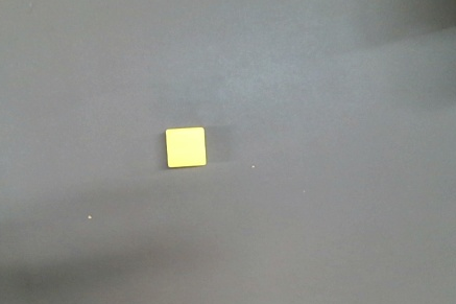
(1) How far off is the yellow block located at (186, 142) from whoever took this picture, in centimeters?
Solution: 52.4
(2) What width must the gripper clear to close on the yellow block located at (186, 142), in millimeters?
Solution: 49
